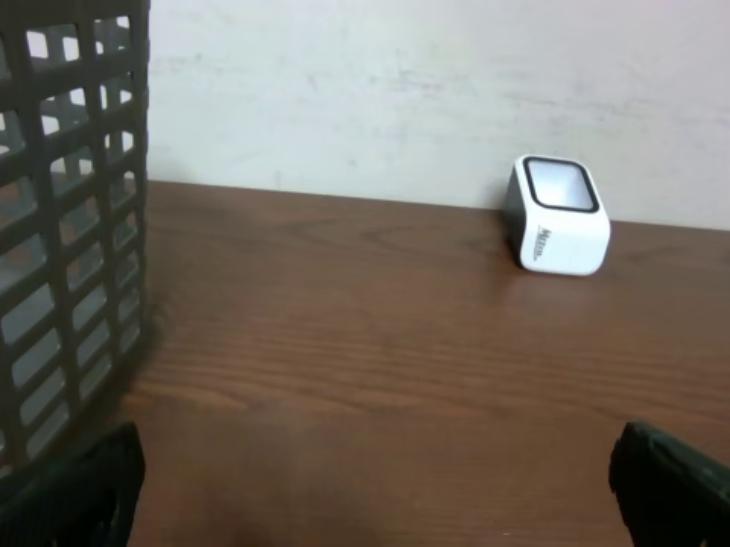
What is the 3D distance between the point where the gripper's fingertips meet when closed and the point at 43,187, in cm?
16.9

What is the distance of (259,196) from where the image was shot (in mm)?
579

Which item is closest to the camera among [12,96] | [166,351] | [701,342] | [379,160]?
[12,96]

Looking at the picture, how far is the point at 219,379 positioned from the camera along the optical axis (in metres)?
0.328

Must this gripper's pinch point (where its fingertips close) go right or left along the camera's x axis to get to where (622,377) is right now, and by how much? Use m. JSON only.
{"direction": "right", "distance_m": 0.198}

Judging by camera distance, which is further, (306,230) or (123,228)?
(306,230)

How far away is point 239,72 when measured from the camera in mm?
530

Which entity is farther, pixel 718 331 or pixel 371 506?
pixel 718 331

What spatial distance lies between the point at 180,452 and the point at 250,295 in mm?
159

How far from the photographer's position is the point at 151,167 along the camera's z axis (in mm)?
580

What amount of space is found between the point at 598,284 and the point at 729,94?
295mm

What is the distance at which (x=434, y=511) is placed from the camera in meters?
0.264

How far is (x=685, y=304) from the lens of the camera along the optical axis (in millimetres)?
480

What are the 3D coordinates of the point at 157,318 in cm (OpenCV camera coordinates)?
(-15.6, 3.4, 37.4)

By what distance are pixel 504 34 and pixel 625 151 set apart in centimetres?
21.2

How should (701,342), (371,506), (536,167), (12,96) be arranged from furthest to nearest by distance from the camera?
(536,167), (701,342), (371,506), (12,96)

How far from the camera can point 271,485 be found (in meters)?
0.265

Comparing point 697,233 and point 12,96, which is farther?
point 697,233

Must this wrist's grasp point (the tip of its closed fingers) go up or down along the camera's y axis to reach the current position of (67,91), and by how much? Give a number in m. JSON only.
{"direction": "up", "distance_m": 0.104}

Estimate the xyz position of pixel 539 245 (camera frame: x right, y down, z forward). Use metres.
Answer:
(0.171, -0.028, 0.480)

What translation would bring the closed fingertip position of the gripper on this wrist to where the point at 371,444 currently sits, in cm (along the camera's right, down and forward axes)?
(0.3, 6.9, 20.1)

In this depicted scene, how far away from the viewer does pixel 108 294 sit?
26.7 cm

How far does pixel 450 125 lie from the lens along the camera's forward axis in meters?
0.566

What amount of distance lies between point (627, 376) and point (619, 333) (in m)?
0.057

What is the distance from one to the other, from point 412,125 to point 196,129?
24.5 centimetres

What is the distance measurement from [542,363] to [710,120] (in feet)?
1.382

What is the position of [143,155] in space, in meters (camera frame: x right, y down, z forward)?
(-0.118, -0.063, 0.264)
